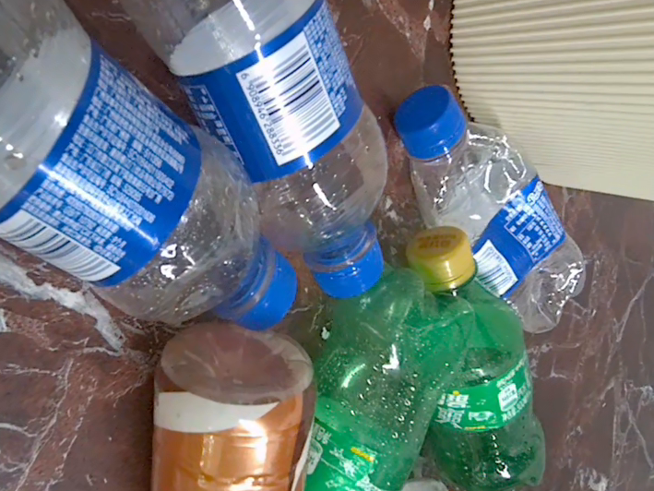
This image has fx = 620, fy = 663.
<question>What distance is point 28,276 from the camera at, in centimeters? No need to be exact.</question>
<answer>20 centimeters</answer>
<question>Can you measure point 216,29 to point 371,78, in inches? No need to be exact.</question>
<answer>6 inches</answer>
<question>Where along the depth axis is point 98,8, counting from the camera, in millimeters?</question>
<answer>203 millimeters</answer>
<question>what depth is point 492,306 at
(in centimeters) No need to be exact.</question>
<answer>32 centimeters</answer>
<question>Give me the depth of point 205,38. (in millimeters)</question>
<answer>184 millimeters</answer>
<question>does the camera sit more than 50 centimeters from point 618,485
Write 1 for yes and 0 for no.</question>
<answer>1</answer>
